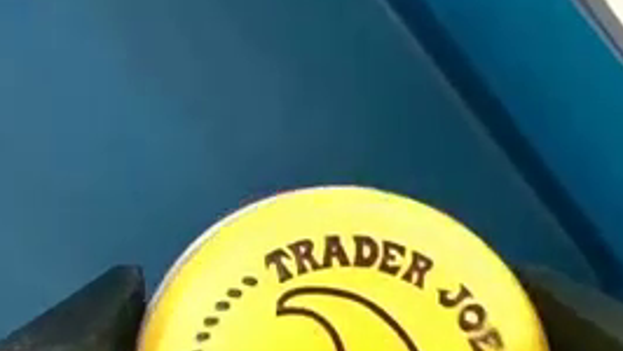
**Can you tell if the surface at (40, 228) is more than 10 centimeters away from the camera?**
yes

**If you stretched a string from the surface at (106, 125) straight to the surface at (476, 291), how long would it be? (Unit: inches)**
5.9 inches or so.

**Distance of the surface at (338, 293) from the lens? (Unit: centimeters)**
8.5 centimeters or so.

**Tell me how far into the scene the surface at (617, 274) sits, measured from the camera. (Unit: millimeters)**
It's about 209 millimeters away.

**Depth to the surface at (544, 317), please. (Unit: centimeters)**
The surface at (544, 317) sits about 9.5 centimeters away.

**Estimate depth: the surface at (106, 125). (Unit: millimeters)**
It's 214 millimeters away.

